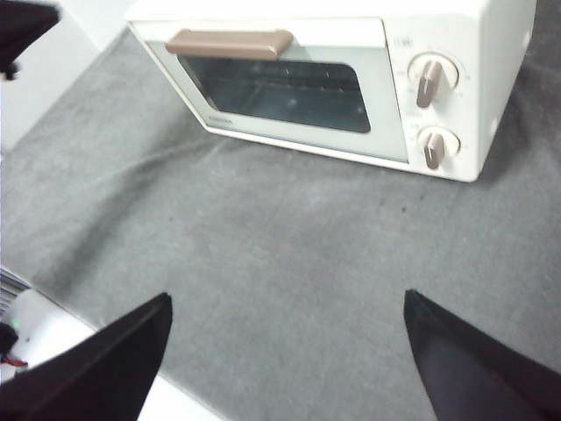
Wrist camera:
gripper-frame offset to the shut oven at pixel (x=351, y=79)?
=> right: 5.5 cm, up: 5.3 cm, forward: 25.6 cm
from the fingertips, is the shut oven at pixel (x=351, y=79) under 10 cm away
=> no
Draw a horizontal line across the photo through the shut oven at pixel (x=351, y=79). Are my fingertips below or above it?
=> below
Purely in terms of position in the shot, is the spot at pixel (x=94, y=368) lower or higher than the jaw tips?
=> lower
